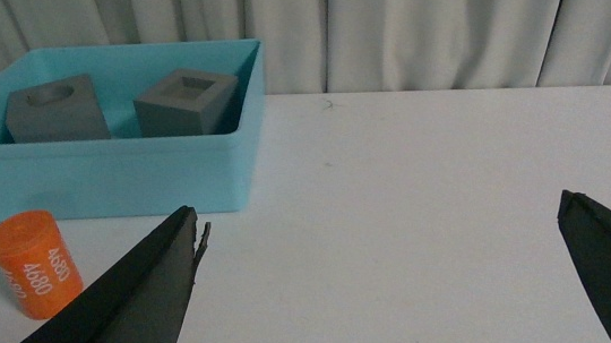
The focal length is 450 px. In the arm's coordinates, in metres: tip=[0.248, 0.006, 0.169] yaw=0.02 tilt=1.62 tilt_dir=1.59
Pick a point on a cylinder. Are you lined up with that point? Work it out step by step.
Cylinder: at (35, 264)
Going straight down, the gripper lands: below the picture
Offset right in the picture ≈ -0.235 m
Offset up in the picture ≈ 0.168 m
Picture right, in the arm's axes = (cos(yaw), sin(yaw)) = (cos(0.02), sin(0.02)) = (1.000, 0.020)
Picture up, in the arm's axes = (-sin(yaw), cos(yaw)) = (-0.020, 1.000)
Move = offset right × picture right + offset up × picture up = -0.235 × (1.000, 0.020) + 0.168 × (-0.020, 1.000) = (-0.238, 0.163) m
Target = tip + move = (0.248, 0.006) + (-0.238, 0.163) = (0.010, 0.169) m
Distance to move = √((-0.238)² + 0.163²) = 0.288 m
Lined up (within 0.02 m)? 0.288 ≥ 0.02, so no
